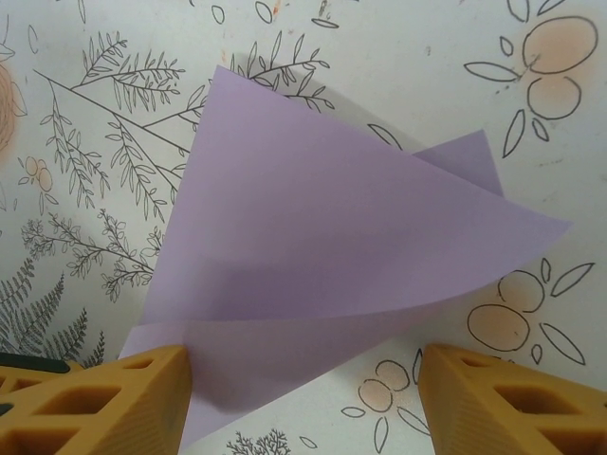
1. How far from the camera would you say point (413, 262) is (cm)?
The range from the camera to point (413, 262) is 8.8 cm.
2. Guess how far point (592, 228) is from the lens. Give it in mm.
The distance between the lens and point (592, 228) is 76 mm.
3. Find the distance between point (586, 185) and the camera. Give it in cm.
Point (586, 185) lies at roughly 7.6 cm from the camera.
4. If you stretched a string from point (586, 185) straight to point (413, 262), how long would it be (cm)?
The distance of point (586, 185) from point (413, 262) is about 3.8 cm.
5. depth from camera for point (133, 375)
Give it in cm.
The distance from the camera to point (133, 375) is 7.5 cm.
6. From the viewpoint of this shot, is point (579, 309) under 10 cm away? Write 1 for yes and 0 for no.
1
